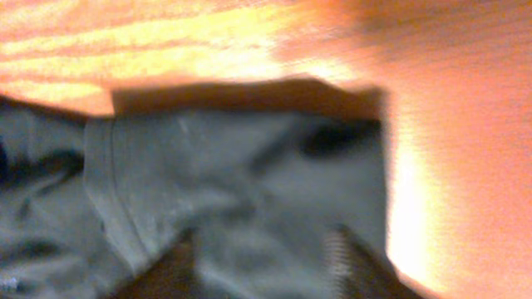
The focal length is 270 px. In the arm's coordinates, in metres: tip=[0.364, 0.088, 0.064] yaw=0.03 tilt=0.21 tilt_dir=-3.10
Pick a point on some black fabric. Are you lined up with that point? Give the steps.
Black fabric: at (255, 178)
Where the gripper would land: (285, 171)
Error right in the image ≈ -0.016 m
Error up in the image ≈ -0.007 m
Image right, in the arm's axes = (cos(yaw), sin(yaw)) = (cos(0.03), sin(0.03)) = (1.000, 0.030)
Image up, in the arm's axes = (-sin(yaw), cos(yaw)) = (-0.030, 1.000)
Move = error right × image right + error up × image up = -0.016 × (1.000, 0.030) + (-0.007) × (-0.030, 1.000) = (-0.016, -0.007) m
New position = tip + move = (0.364, 0.088) + (-0.016, -0.007) = (0.348, 0.081) m
Length of the move = √((-0.016)² + (-0.007)²) = 0.017 m
Lined up (within 0.02 m)? 0.017 < 0.02, so yes
